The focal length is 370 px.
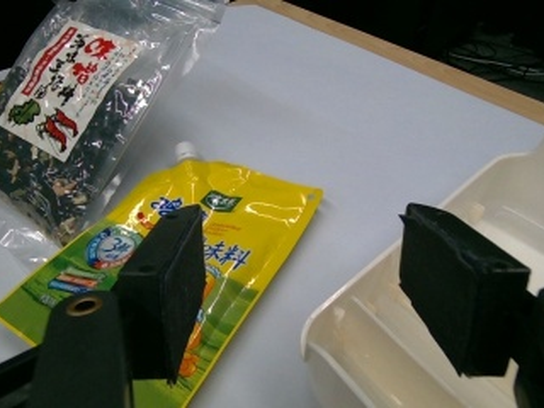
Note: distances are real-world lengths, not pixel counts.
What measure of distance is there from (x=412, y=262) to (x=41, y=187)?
321mm

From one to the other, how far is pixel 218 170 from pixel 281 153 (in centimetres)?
6.6

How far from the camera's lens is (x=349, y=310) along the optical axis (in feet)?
0.644

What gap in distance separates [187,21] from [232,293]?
23.4cm

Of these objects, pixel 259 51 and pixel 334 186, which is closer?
pixel 334 186

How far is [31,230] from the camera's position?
0.310 metres

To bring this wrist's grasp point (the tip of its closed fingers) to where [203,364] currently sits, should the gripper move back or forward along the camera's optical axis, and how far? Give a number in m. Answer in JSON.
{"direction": "forward", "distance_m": 0.103}

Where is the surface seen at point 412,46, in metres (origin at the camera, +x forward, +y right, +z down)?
(1.569, 0.598, -0.671)

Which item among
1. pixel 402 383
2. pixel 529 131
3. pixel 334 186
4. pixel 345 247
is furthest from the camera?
pixel 529 131

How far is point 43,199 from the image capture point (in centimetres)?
31.1

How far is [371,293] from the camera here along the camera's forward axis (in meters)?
0.225

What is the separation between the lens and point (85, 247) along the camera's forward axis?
10.81 inches

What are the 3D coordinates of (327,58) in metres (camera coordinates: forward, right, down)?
(0.478, 0.072, -0.188)

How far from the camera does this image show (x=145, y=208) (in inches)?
11.88

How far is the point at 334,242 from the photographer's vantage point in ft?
0.940

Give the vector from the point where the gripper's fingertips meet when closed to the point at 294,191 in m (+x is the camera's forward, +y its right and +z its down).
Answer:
(0.192, 0.010, -0.017)

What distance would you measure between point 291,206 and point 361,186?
7.2cm

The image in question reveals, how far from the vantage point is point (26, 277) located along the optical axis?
0.259m

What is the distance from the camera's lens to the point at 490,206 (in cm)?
27.9

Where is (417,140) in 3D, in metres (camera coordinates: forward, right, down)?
(0.362, 0.143, -0.063)

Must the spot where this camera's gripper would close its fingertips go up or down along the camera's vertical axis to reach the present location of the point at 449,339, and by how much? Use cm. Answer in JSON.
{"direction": "down", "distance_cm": 2.2}

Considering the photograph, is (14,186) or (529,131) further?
(529,131)

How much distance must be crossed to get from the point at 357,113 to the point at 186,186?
0.662 feet

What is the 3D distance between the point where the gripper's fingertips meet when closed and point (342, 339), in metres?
0.129

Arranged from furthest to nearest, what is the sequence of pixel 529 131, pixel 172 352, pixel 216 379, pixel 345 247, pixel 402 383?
pixel 529 131, pixel 345 247, pixel 216 379, pixel 402 383, pixel 172 352

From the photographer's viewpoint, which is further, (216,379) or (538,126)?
(538,126)

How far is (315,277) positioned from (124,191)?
188 mm
